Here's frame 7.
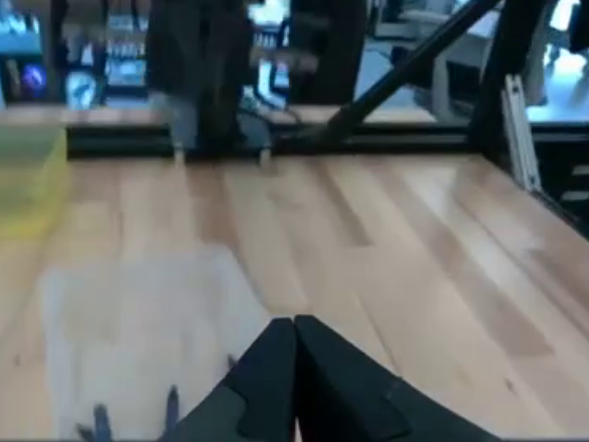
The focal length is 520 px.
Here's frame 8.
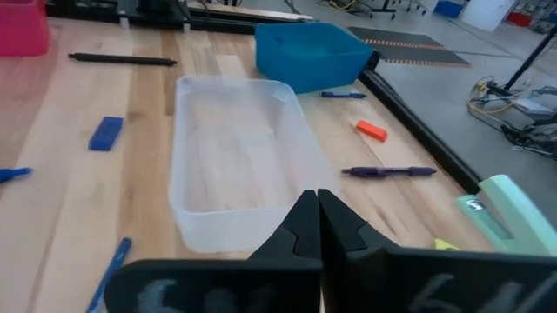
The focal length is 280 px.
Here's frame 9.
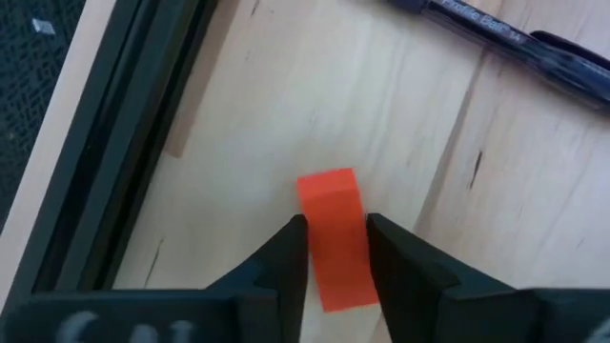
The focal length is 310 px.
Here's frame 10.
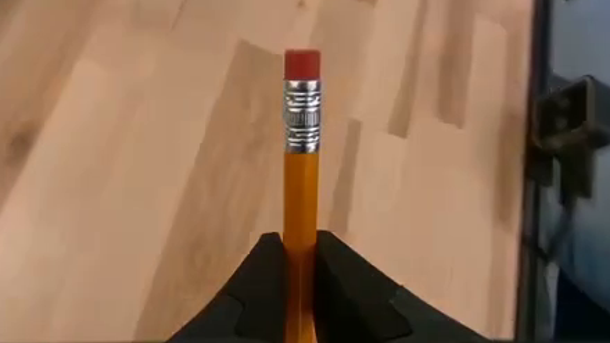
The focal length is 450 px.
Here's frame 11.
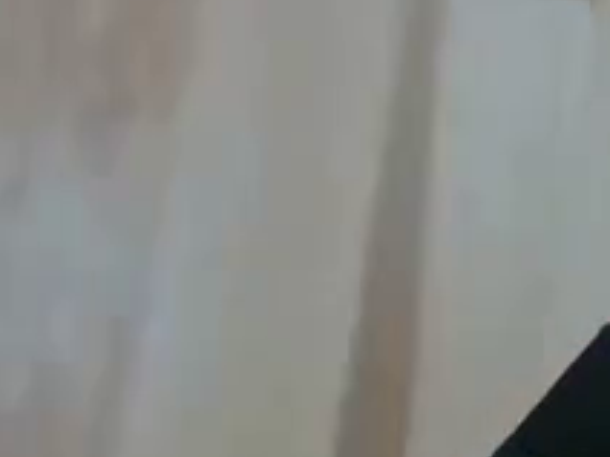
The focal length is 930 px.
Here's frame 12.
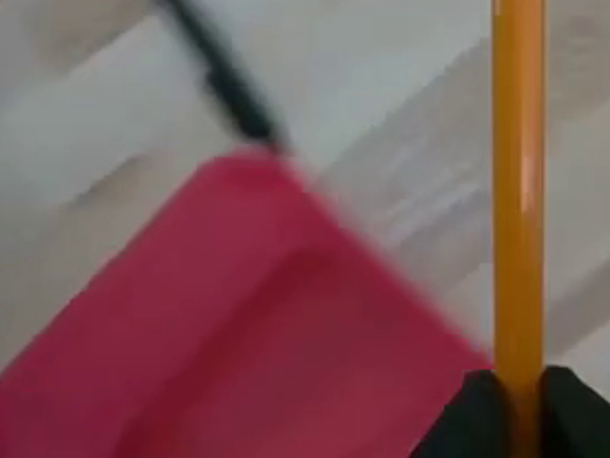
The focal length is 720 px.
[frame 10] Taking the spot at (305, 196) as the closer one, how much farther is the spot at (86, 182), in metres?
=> Approximately 0.147 meters.
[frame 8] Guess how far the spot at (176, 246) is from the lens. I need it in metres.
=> It's 0.234 meters away.
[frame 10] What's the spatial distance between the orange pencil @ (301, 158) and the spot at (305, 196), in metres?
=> About 0.008 meters apart.
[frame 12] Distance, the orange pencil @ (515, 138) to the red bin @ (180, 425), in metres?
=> About 0.189 meters.
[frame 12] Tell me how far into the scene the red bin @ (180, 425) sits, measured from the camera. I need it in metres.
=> The depth is 0.248 meters.
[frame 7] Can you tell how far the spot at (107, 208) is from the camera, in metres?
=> Around 0.526 meters.
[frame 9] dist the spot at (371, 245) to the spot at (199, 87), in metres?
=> Roughly 0.069 meters in a straight line.
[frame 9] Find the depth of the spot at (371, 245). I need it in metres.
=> It's 0.095 meters away.
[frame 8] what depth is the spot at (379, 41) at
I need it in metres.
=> I'd say 3.506 meters.
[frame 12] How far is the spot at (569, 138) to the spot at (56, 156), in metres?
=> That's roughly 0.183 meters.
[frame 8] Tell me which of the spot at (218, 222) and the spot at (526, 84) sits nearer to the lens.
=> The nearer one is the spot at (218, 222).
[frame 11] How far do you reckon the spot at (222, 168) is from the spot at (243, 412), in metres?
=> Straight line: 0.051 meters.
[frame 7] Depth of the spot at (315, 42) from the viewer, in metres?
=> It's roughly 0.371 meters from the lens.
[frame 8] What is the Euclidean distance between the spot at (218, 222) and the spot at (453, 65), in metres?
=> Straight line: 4.066 meters.
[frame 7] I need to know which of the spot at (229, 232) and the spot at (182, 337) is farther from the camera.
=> the spot at (229, 232)
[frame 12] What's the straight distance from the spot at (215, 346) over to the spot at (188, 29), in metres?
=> Around 0.117 meters, point to point.
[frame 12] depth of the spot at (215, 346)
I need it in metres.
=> Estimated at 0.253 meters.
